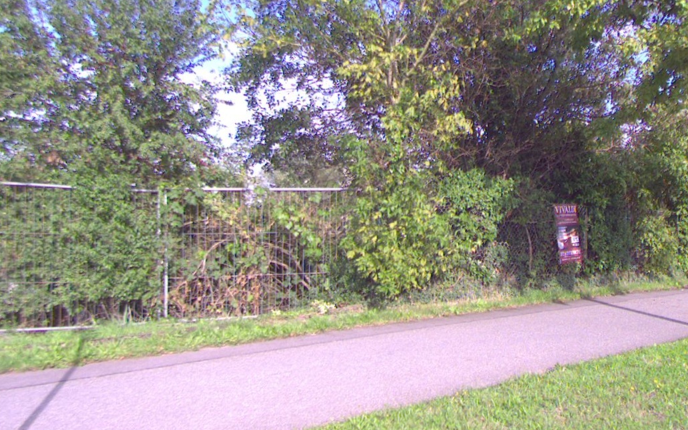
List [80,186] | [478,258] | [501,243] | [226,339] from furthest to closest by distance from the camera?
[478,258], [501,243], [80,186], [226,339]

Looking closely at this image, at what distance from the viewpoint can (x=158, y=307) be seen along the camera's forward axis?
940 cm

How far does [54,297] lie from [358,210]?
4.05 metres

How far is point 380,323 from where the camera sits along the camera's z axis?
903cm

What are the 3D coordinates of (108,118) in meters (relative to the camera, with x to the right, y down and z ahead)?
(-2.90, -1.15, 8.68)

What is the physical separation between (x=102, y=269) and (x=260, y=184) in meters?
2.37

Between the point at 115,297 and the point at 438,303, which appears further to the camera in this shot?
the point at 438,303

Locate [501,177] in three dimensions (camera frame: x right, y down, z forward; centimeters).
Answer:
(296, -68, 1213)

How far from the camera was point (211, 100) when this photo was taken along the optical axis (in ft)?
34.9

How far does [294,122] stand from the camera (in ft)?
39.4

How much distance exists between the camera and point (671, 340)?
7.82m

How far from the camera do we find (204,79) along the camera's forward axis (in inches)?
367

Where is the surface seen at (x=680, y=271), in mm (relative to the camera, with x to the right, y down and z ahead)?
(8554, 1362, 15959)

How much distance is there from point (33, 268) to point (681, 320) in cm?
929

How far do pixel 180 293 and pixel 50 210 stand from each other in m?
1.94

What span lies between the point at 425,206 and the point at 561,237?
14.3 feet

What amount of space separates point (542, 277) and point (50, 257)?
835cm

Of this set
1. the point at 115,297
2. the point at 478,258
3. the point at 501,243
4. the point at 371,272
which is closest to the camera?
the point at 115,297

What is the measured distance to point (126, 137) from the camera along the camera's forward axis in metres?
9.42

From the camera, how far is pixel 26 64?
880 centimetres

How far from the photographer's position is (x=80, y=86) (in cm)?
1009

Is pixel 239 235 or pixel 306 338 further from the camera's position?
pixel 239 235

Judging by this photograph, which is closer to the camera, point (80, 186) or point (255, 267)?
point (80, 186)
